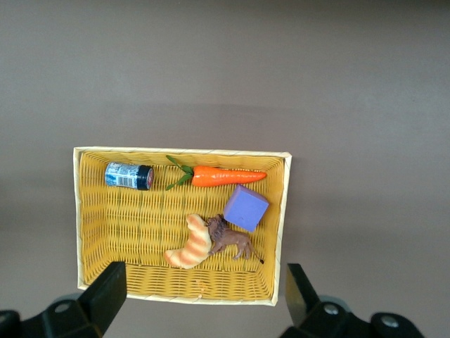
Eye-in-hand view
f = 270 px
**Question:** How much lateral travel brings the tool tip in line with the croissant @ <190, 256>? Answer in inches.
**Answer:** 2.3 inches to the left.

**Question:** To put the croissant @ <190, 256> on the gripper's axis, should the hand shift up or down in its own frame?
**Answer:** Down.

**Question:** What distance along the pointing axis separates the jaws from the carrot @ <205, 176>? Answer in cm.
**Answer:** 35.1 centimetres.

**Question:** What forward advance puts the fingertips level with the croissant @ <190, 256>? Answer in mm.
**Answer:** 355 millimetres.

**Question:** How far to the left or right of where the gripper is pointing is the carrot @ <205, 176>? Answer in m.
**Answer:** 0.025 metres to the left.

